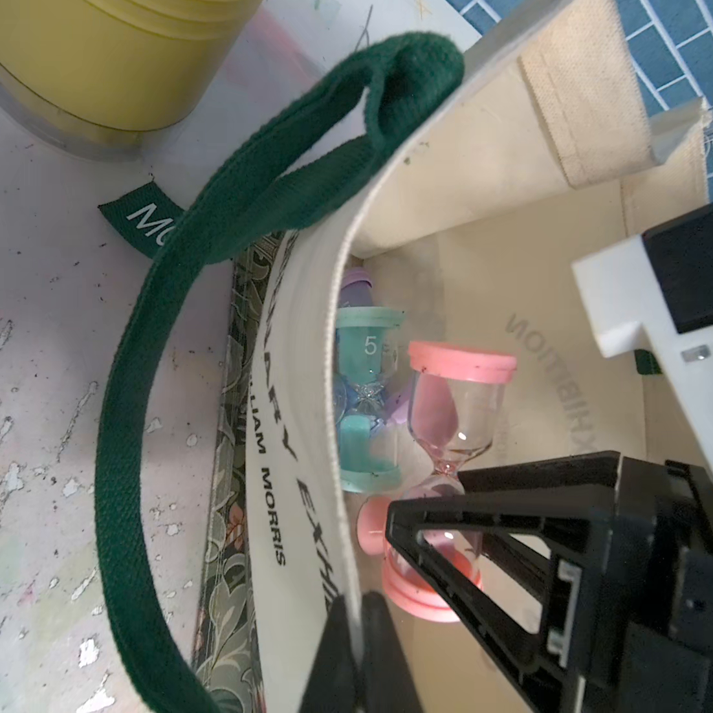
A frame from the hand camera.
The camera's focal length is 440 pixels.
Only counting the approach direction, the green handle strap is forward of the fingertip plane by 5.9 centimetres.
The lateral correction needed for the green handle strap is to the left.
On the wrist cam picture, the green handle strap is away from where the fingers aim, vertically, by 6.6 centimetres up.
